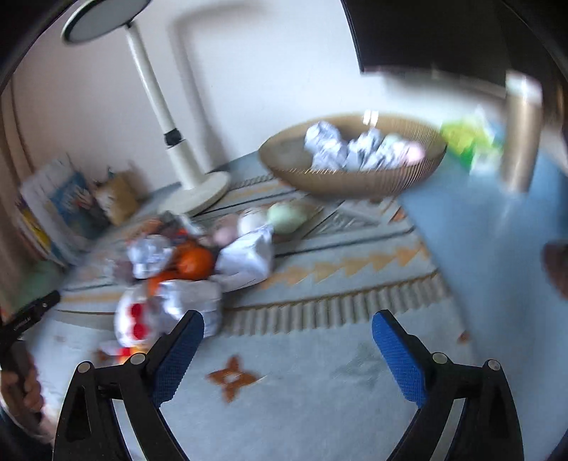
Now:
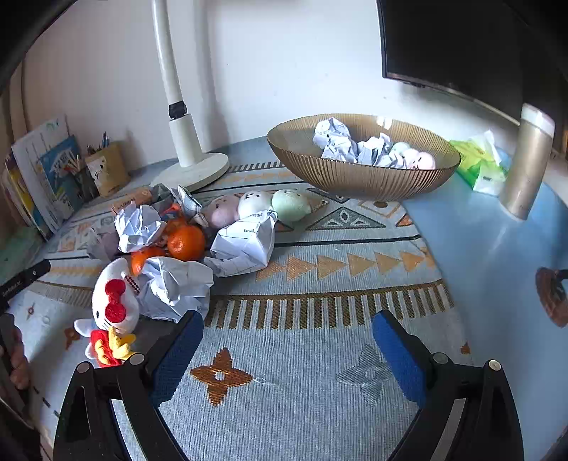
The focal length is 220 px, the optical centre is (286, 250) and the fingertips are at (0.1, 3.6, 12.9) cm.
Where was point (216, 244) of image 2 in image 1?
[219, 263]
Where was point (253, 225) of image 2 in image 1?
[251, 241]
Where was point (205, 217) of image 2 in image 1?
[207, 238]
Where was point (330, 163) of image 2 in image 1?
[318, 172]
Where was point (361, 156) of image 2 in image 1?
[348, 159]
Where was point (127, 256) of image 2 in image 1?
[143, 281]
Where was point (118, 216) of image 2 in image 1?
[129, 247]
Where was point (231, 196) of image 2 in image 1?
[230, 216]
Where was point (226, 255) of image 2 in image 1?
[229, 271]
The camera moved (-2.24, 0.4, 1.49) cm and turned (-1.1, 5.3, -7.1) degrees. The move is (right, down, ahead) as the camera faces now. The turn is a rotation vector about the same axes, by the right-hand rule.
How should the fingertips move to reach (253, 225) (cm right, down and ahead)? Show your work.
In image 1: (251, 241)
Lens distortion: small
Corrected for the turn = (251, 241) rotated by (1.1, -5.3, 7.1) degrees = (231, 231)
Disparity in x = 231 - 253 = -22 px
Pixels from centre = 231 - 286 = -55 px
Depth = (focal length * move right - pixels from centre * move ahead) / disparity = (220 * (-2.24) - (-55) * 1.49) / (-22) = (-492.8 - (-81.95)) / (-22) = -410.85 / (-22) = 18.7 cm
Right of the camera = (x - centre x) * depth / focal length = (253 - 286) * 18.7 / 220 = -2.8 cm
Down from the camera = (y - centre y) * depth / focal length = (225 - 250) * 18.7 / 220 = -2.1 cm
From the fingertips = (right, down, depth) - fingertips = (-2.8, -2.1, 18.7) - (0.1, 3.6, 12.9) = (-2.9, -5.7, 5.8) cm
Would the fingertips close on that exact spot? no
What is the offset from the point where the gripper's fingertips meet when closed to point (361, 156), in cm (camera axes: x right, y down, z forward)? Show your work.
In image 1: (348, 159)
Lens distortion: large, but it has little effect on this depth
Corrected for the turn = (348, 159) rotated by (1.1, -5.3, 7.1) degrees = (338, 163)
Disparity in x = 338 - 361 = -23 px
Pixels from centre = 338 - 286 = 52 px
Depth = (focal length * move right - pixels from centre * move ahead) / disparity = (220 * (-2.24) - 52 * 1.49) / (-23) = (-492.8 - 77.48) / (-23) = -570.28 / (-23) = 24.8 cm
Right of the camera ≈ 9.5 cm
Down from the camera ≈ -11.9 cm
From the fingertips = (right, down, depth) - fingertips = (9.5, -11.9, 24.8) - (0.1, 3.6, 12.9) = (9.4, -15.5, 11.9) cm
Would the fingertips close on that exact spot? no
